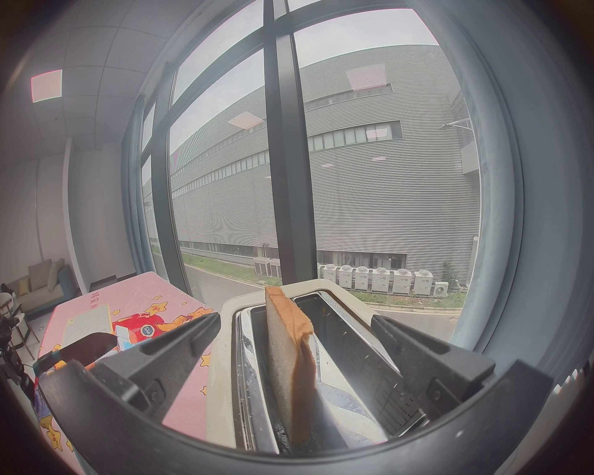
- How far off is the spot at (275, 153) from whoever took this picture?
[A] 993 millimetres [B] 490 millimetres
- B
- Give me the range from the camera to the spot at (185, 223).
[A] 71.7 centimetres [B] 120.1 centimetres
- B
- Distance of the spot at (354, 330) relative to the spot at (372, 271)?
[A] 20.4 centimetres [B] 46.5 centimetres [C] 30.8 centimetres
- B
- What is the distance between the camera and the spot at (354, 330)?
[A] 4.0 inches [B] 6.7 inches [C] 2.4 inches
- A
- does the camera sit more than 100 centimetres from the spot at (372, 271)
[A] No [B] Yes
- A
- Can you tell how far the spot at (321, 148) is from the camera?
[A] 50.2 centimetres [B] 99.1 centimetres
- A
